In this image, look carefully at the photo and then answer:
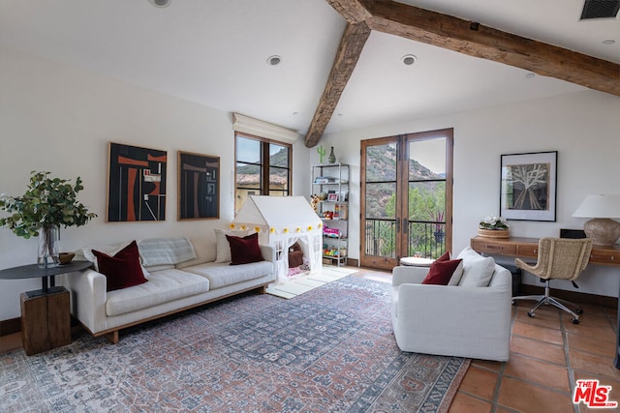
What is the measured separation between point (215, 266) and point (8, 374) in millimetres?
2006

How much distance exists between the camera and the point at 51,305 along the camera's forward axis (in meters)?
2.55

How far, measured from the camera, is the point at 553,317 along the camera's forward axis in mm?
3369

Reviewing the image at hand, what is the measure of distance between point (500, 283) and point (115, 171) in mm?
4129

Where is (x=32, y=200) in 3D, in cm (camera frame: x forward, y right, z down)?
(256, -241, -5)

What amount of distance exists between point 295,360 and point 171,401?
3.05ft

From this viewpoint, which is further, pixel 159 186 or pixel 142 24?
pixel 159 186

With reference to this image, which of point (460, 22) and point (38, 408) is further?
point (460, 22)

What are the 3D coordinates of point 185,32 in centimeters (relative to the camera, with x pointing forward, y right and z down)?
(310, -131, -183)

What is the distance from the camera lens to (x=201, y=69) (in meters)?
3.71

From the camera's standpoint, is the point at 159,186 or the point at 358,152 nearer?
the point at 159,186

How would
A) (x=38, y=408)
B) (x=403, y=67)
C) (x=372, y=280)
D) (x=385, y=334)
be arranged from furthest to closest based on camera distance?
1. (x=372, y=280)
2. (x=403, y=67)
3. (x=385, y=334)
4. (x=38, y=408)

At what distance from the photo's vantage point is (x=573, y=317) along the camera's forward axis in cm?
326

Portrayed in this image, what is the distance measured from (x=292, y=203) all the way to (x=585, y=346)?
404cm

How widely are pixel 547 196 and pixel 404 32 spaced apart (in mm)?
2993

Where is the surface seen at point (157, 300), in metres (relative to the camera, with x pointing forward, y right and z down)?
(2.90, -1.50, 0.92)

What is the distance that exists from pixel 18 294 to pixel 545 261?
559 centimetres

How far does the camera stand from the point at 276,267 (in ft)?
14.1

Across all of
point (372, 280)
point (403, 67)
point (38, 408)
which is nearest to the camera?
point (38, 408)

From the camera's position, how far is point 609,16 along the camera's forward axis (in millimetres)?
2508

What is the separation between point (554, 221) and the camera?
402 cm

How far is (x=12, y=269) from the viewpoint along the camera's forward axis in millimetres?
2635

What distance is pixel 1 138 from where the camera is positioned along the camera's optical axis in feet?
9.10
